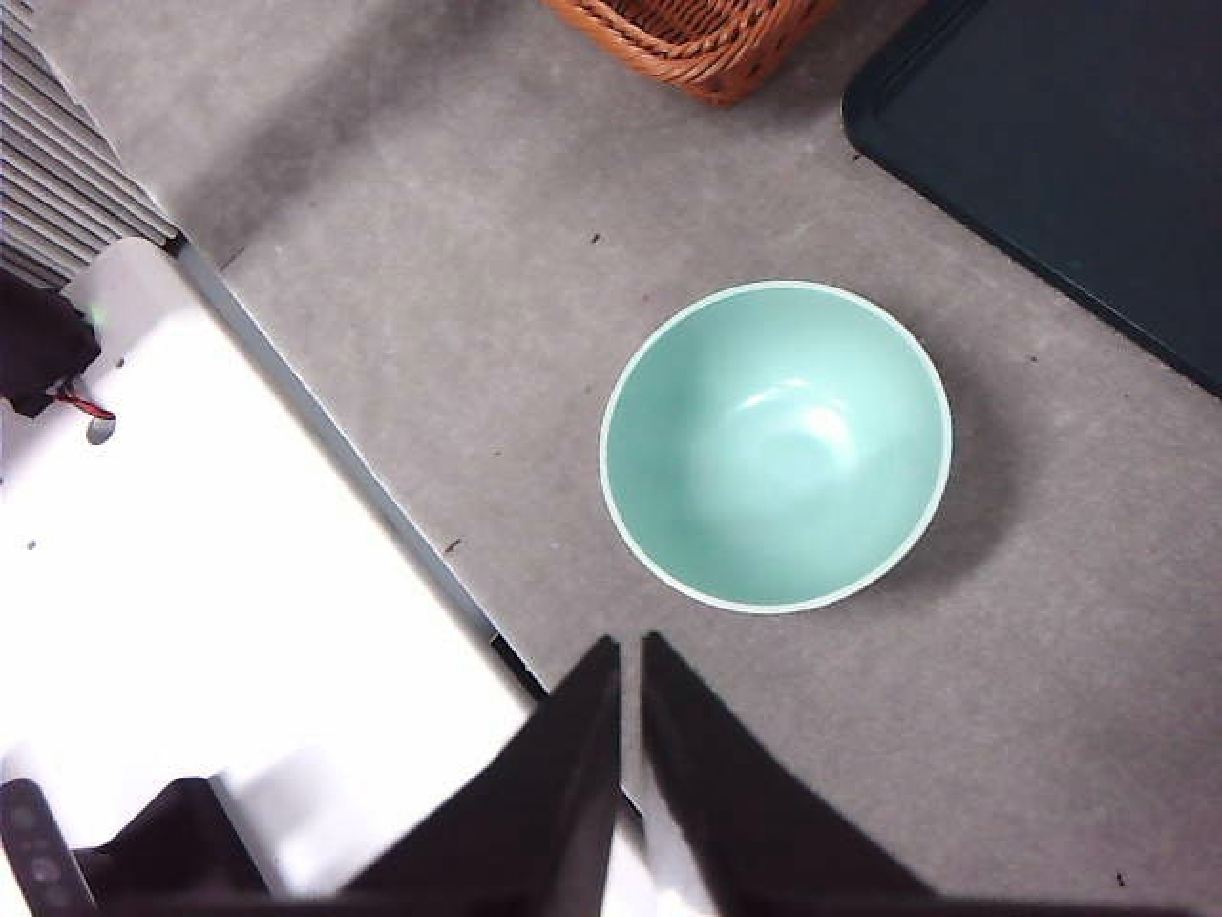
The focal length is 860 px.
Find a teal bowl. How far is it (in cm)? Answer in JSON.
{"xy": [774, 444], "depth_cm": 34.8}
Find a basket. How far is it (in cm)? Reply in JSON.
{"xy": [715, 48], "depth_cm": 34.4}
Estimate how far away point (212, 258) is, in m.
0.48
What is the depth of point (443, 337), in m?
0.42
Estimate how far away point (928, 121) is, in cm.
37.1
